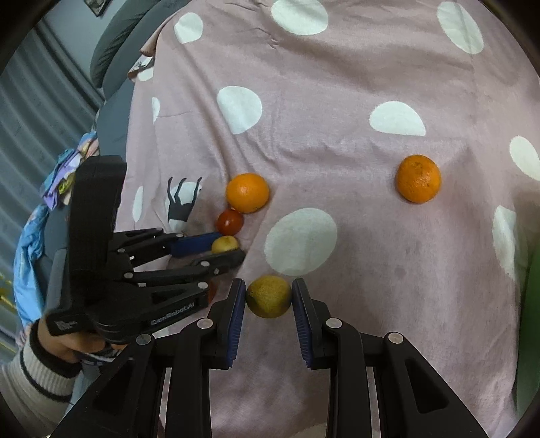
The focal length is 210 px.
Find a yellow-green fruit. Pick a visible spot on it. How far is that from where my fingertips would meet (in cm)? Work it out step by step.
Where the fingertips would meet: at (270, 288), depth ≈ 12.9 cm
Yellow-green fruit: at (269, 297), depth ≈ 10.5 cm
Ahead = object depth - fingertip depth = 10.5 - 12.9 = -2.4 cm
Right of the fingertips ≈ -0.1 cm
Down from the fingertips ≈ -0.2 cm
Distance = sqrt(ahead^2 + right^2 + down^2) = sqrt((-2.4)^2 + (-0.1)^2 + (-0.2)^2) = 2.4 cm
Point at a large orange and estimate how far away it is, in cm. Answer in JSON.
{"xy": [419, 175], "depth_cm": 12.5}
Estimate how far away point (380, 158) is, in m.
0.167
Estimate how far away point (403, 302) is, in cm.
11.1
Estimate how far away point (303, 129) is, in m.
0.206
